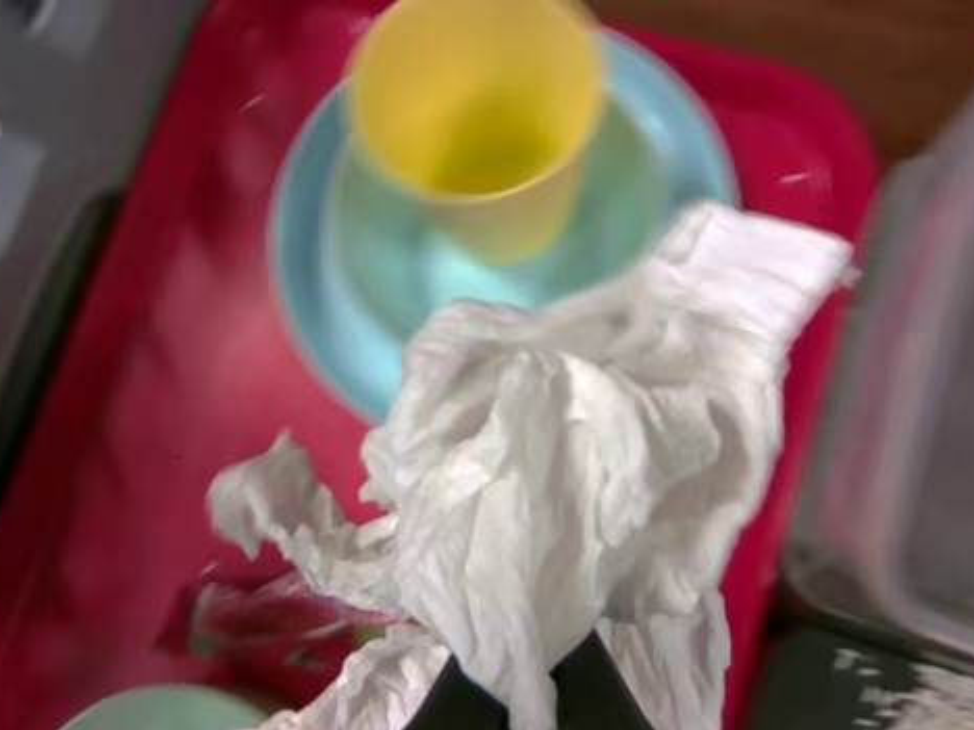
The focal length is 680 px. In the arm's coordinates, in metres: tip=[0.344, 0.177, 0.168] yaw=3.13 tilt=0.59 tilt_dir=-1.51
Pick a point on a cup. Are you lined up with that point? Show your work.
Cup: at (477, 71)
Going straight down, the gripper lands at: (550, 532)
Offset right in the image ≈ -0.023 m
Offset up in the image ≈ 0.148 m
Image right, in the arm's axes = (cos(yaw), sin(yaw)) = (cos(3.13), sin(3.13)) = (-1.000, 0.012)
Image up, in the arm's axes = (-sin(yaw), cos(yaw)) = (-0.012, -1.000)
Move = offset right * image right + offset up * image up = -0.023 * (-1.000, 0.012) + 0.148 * (-0.012, -1.000) = (0.021, -0.148) m
Target = tip + move = (0.344, 0.177) + (0.021, -0.148) = (0.365, 0.029) m
Length of the move = sqrt(0.021^2 + (-0.148)^2) = 0.149 m
Lined up (within 0.02 m)? 0.149 >= 0.02, so no
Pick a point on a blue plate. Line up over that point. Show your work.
Blue plate: at (365, 269)
Going straight down, the gripper lands at: (550, 532)
Offset right in the image ≈ -0.077 m
Offset up in the image ≈ 0.105 m
Image right, in the arm's axes = (cos(yaw), sin(yaw)) = (cos(3.13), sin(3.13)) = (-1.000, 0.012)
Image up, in the arm's axes = (-sin(yaw), cos(yaw)) = (-0.012, -1.000)
Move = offset right * image right + offset up * image up = -0.077 * (-1.000, 0.012) + 0.105 * (-0.012, -1.000) = (0.076, -0.106) m
Target = tip + move = (0.344, 0.177) + (0.076, -0.106) = (0.420, 0.071) m
Length of the move = sqrt(0.076^2 + (-0.106)^2) = 0.130 m
Lined up before moving (within 0.02 m)? 0.130 >= 0.02, so no
